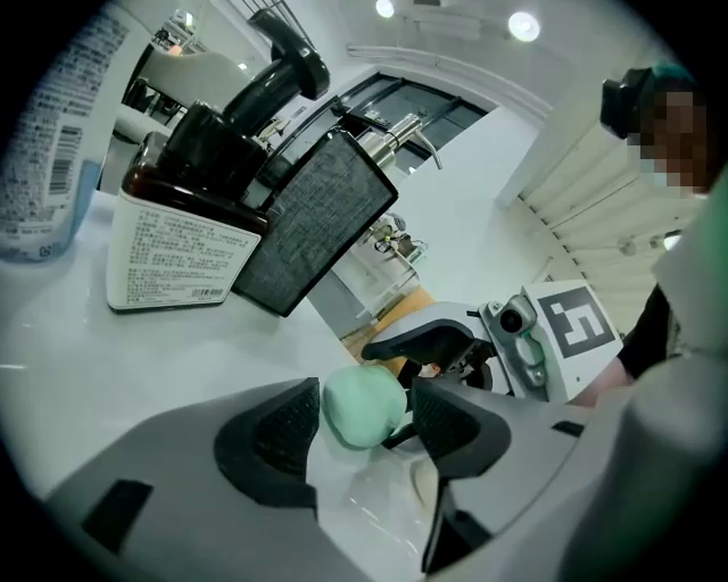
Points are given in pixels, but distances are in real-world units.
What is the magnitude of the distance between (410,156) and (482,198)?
5.092 feet

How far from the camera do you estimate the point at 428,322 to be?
0.493 feet

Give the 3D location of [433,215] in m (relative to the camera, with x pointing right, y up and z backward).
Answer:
(0.903, 1.065, -2.114)

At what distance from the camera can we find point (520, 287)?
1.796 meters

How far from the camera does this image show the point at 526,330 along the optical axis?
10.4cm

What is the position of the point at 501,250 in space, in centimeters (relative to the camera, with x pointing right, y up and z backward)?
(173.9, 56.7, -186.6)

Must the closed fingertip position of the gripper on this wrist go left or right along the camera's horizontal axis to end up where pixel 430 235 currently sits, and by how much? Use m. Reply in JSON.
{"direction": "right", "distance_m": 0.833}

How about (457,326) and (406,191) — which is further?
(406,191)

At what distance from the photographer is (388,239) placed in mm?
1533

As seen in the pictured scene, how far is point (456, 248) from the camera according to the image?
2.039m

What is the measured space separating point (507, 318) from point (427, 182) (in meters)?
2.685

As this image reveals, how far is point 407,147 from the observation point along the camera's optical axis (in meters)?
2.538

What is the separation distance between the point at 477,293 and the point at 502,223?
103.0 centimetres

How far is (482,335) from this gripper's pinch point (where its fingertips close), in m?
0.097

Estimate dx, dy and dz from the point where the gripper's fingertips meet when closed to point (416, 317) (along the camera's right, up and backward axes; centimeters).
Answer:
(3.9, 3.1, -4.7)

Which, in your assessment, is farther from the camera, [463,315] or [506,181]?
[506,181]

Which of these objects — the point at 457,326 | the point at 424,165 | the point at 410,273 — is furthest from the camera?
the point at 424,165

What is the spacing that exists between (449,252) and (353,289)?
134.5 centimetres

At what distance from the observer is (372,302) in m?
2.103

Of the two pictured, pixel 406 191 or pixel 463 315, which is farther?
pixel 406 191

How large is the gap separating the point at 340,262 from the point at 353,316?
2.827 feet

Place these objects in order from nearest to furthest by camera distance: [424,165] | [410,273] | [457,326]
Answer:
[457,326] < [410,273] < [424,165]

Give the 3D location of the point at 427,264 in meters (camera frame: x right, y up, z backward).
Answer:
(0.783, 0.390, -2.150)

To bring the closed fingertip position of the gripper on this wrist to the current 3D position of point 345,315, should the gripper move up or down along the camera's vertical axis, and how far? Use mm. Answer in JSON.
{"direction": "down", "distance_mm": 153}

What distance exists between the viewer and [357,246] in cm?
202.5

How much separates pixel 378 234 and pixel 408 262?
390 mm

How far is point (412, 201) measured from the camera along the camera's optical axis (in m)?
2.191
